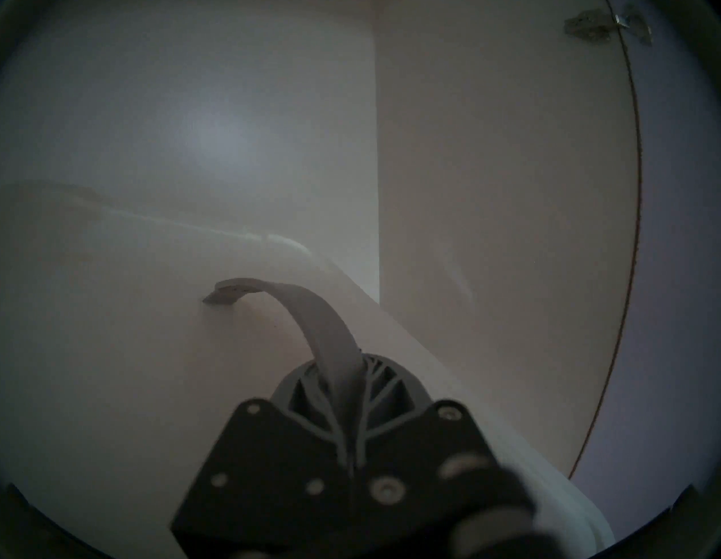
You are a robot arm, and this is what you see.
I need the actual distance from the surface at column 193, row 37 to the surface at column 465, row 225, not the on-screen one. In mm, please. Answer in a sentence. Measured in 3D, the distance from the surface at column 193, row 37 to the surface at column 465, row 225 is 618 mm.
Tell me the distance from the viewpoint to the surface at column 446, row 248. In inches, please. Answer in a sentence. The surface at column 446, row 248 appears at a camera distance of 20.0 in.
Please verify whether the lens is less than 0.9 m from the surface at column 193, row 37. yes
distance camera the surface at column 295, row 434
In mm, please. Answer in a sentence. From where the picture was taken, the surface at column 295, row 434 is about 68 mm away.
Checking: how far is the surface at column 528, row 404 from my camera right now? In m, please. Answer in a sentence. The range from the camera to the surface at column 528, row 404 is 0.393 m.
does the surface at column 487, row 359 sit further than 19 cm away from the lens yes
